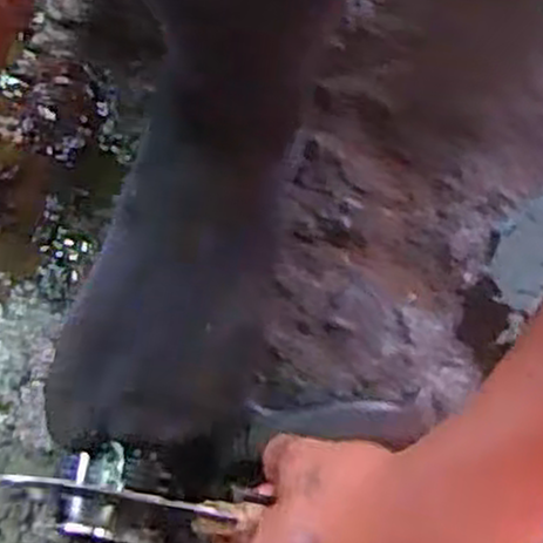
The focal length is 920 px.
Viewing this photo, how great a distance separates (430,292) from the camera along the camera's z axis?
536 millimetres

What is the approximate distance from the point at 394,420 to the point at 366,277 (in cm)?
9.0

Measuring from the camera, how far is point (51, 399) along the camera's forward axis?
0.42 meters

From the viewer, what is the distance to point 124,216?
17.92 inches

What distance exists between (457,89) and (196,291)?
235mm

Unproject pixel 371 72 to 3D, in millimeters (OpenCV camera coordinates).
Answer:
(62, -125, 574)

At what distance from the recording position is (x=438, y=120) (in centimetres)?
57.1

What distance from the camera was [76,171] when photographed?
54.3 cm

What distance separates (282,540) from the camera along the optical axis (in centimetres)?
39.8

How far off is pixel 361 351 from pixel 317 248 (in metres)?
0.06

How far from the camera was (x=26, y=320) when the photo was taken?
51.7 centimetres

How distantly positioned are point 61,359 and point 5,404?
0.09m

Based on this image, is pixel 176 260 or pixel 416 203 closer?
pixel 176 260

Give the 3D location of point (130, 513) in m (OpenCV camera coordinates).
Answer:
(-0.066, 0.111, 0.440)

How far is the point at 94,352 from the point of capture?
432 mm

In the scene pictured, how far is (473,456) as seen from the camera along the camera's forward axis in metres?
0.35

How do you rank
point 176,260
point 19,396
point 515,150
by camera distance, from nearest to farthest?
point 176,260 < point 19,396 < point 515,150

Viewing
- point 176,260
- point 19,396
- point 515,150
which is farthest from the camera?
point 515,150

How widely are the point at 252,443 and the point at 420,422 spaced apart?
86 millimetres

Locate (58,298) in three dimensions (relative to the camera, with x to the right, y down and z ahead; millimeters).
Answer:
(-122, 15, 523)

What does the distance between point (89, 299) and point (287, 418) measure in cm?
12.2

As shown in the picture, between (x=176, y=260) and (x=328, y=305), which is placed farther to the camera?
(x=328, y=305)
